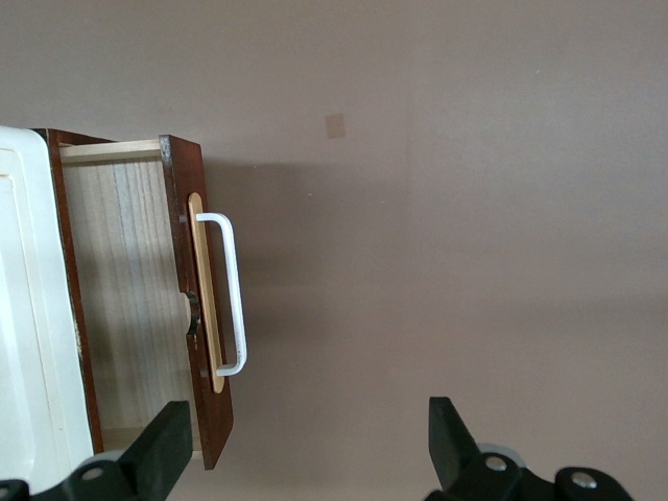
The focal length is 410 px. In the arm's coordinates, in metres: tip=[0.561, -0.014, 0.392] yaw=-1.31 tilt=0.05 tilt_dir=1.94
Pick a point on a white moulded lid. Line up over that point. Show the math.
White moulded lid: pixel (26, 313)
Spot straight below the gripper: (340, 245)
Offset right in the image ~ -0.237 m
Offset up in the image ~ -0.015 m
Image right, in the arm's axes = (cos(yaw), sin(yaw)) = (cos(-1.31), sin(-1.31)) = (0.258, -0.966)
Image up, in the arm's axes = (-sin(yaw), cos(yaw)) = (0.966, 0.258)
Move = offset right * image right + offset up * image up = -0.237 * (0.258, -0.966) + (-0.015) * (0.966, 0.258) = (-0.076, 0.225) m
Target = tip + move = (0.561, -0.014) + (-0.076, 0.225) = (0.485, 0.211) m
Length of the move = sqrt((-0.076)**2 + 0.225**2) = 0.237 m
Lined up already (within 0.02 m)? 0.237 >= 0.02, so no
